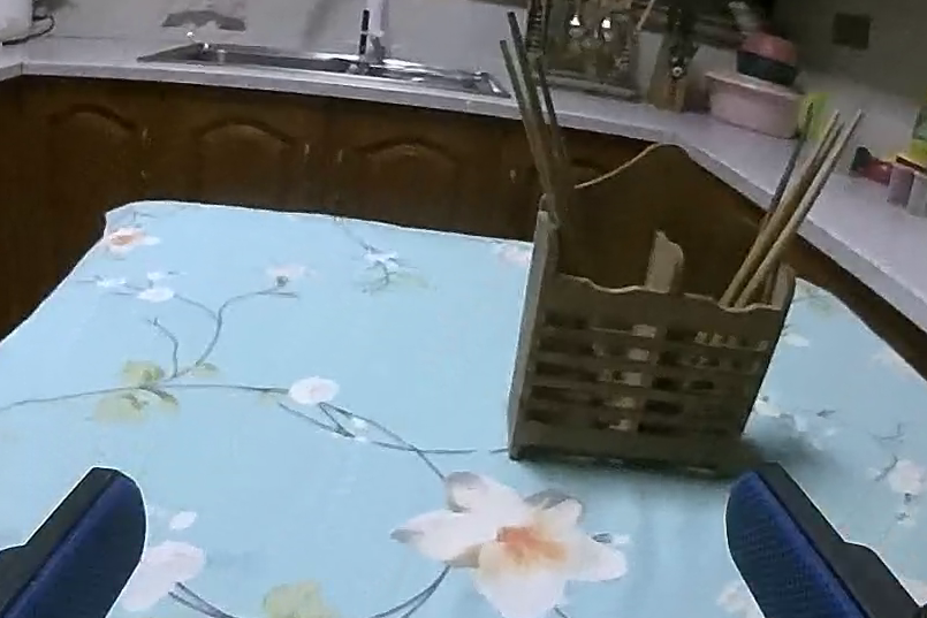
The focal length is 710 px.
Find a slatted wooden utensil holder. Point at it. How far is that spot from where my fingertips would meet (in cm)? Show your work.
Where the fingertips would meet: pixel (426, 453), depth ≈ 13.1 cm
Slatted wooden utensil holder: pixel (625, 372), depth ≈ 38.2 cm
Forward = object depth − fingertip depth = 38.2 − 13.1 = 25.1 cm
Right of the fingertips ≈ 11.0 cm
Down from the fingertips ≈ 2.3 cm
Total distance = √(forward² + right² + down²) = √(25.1² + 11.0² + 2.3²) = 27.5 cm
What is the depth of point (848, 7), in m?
1.56
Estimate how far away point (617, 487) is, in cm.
38.8
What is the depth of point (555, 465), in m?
0.40
